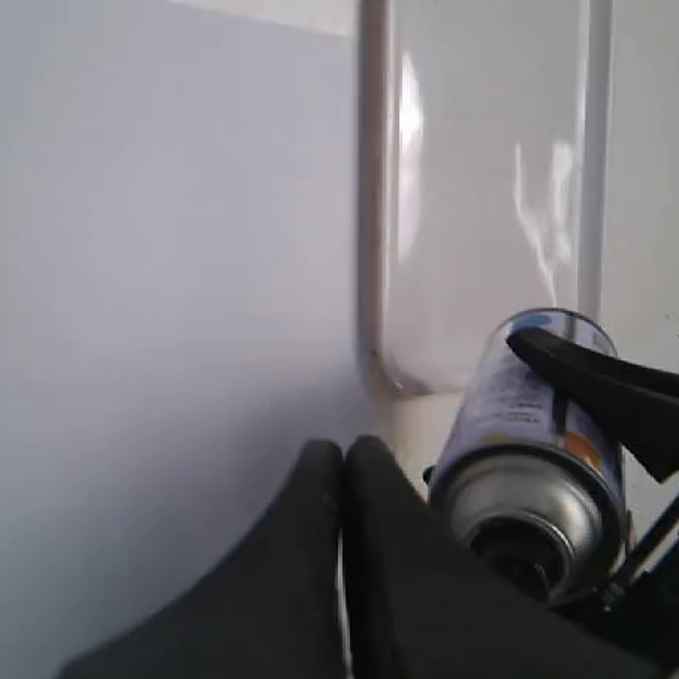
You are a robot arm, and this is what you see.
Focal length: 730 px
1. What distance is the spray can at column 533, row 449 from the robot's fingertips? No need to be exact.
around 4 inches
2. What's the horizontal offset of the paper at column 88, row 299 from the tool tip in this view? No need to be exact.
left by 4 inches
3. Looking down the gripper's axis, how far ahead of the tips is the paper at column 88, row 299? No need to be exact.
around 6 inches
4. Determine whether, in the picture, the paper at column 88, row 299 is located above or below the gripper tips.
above
